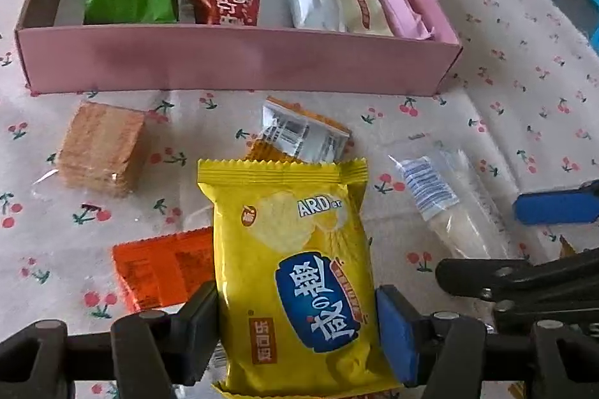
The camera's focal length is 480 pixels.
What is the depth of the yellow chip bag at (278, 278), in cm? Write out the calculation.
Real span ≈ 5.0 cm
Edges: (217, 284), (370, 270)
Span in pixels = √((370 − 217)² + (284 − 270)²) = 154 px
Distance from the camera = focal length × real span / span in pixels = 480 × 5.0 / 154 = 15.6 cm
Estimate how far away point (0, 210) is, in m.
0.188
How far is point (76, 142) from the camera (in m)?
0.195
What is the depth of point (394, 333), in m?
0.119
